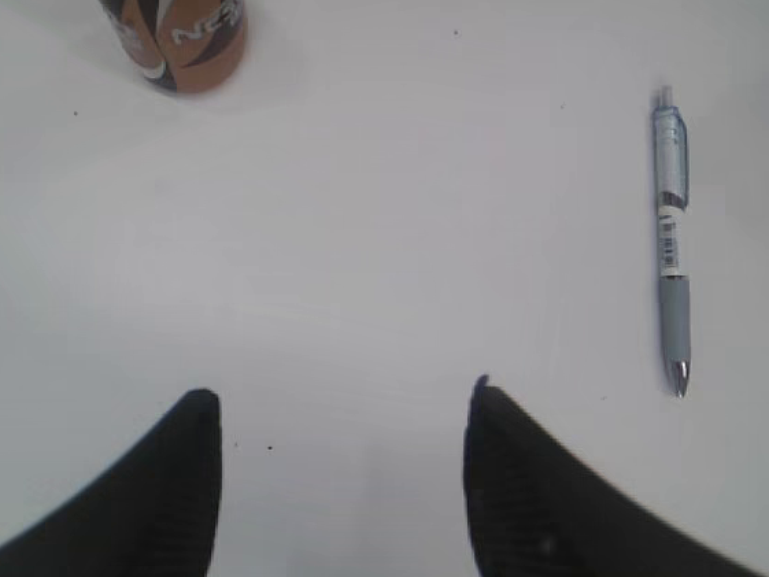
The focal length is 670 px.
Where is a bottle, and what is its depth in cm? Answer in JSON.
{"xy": [173, 6], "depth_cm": 24.5}
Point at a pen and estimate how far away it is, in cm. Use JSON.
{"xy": [669, 130], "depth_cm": 33.1}
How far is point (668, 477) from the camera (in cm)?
31.4
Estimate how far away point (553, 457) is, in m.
0.093
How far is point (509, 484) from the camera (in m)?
0.095
